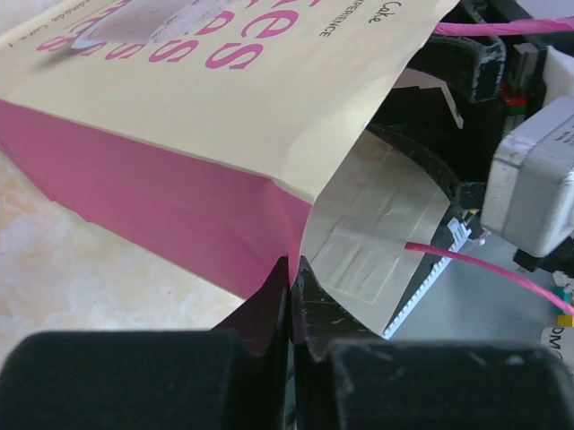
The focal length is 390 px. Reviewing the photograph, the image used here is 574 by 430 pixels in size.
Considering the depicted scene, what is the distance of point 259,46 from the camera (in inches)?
5.58

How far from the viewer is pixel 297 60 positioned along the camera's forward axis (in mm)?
130

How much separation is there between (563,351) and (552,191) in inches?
26.93

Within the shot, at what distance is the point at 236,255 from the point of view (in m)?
0.15

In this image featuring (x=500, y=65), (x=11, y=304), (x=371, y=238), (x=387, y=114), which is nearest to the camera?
(x=500, y=65)

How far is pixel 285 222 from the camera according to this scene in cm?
11.5

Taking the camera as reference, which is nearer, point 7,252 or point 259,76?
point 259,76

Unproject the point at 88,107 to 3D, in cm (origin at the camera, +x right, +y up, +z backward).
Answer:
(-7.8, 4.3, -15.3)

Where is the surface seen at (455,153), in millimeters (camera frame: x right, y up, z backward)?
(89, 32, -202)

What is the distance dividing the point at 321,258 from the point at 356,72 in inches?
4.24

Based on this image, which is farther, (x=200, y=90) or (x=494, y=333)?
(x=494, y=333)

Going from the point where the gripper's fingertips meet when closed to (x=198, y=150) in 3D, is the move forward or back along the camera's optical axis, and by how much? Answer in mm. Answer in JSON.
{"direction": "back", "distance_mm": 32}

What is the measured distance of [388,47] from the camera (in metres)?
0.12

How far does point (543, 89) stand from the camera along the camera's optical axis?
0.16 meters

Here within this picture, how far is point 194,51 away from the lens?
0.15 meters

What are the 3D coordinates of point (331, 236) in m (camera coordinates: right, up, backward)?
(0.024, -0.012, -0.208)

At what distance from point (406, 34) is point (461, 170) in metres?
0.09

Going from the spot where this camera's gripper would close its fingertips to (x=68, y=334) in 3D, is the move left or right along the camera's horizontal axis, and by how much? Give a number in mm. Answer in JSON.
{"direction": "left", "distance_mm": 21}

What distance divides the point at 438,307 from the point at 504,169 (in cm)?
45.4

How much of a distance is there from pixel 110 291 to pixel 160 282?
41mm

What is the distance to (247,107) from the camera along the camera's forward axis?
0.12m

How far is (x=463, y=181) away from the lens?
0.623 ft

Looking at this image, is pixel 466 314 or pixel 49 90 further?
pixel 466 314

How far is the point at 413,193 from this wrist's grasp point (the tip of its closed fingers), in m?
0.10

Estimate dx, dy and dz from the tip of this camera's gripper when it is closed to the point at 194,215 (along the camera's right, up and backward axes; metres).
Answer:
(-0.038, 0.019, -0.001)

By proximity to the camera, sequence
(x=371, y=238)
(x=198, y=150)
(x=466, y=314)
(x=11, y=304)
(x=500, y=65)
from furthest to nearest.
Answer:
1. (x=466, y=314)
2. (x=11, y=304)
3. (x=371, y=238)
4. (x=500, y=65)
5. (x=198, y=150)

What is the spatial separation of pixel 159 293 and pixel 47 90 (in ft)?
0.68
